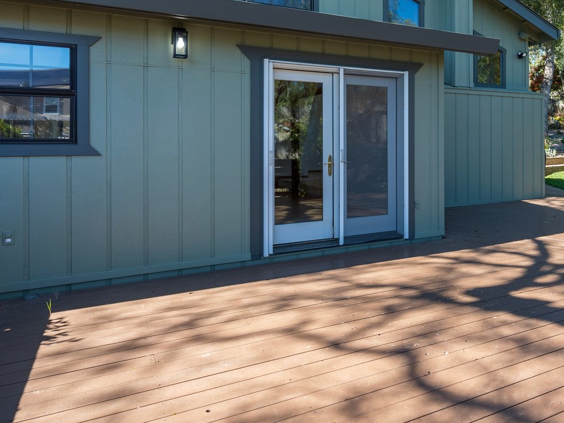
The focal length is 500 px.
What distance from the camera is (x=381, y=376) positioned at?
2.79 m

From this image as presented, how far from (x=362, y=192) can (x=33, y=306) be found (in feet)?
11.1

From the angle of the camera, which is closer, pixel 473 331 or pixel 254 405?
pixel 254 405

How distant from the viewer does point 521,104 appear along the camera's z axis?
371 inches

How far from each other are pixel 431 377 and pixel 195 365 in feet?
4.37

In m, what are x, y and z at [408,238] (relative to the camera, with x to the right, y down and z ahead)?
(1.58, 0.31, 6.07)

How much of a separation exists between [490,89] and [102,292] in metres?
7.65

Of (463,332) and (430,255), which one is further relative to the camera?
(430,255)

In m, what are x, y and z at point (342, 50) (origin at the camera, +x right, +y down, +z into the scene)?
(0.69, -1.82, 5.43)

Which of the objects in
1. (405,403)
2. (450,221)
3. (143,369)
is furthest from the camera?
(450,221)

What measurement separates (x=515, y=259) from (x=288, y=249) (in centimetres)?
243

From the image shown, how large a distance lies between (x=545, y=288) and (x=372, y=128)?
2.64m

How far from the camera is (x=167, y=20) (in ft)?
15.5

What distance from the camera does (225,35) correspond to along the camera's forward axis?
194 inches

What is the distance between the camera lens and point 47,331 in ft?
12.4

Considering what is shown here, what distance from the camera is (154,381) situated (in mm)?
2924

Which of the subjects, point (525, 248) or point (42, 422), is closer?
point (42, 422)

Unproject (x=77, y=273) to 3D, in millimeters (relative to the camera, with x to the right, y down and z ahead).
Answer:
(-1699, 492, 4743)

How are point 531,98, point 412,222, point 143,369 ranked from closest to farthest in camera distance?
point 143,369 < point 412,222 < point 531,98

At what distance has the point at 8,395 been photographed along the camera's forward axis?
9.45 ft

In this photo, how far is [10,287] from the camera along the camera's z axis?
4550 mm

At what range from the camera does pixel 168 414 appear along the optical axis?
258 centimetres

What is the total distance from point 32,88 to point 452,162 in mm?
6872
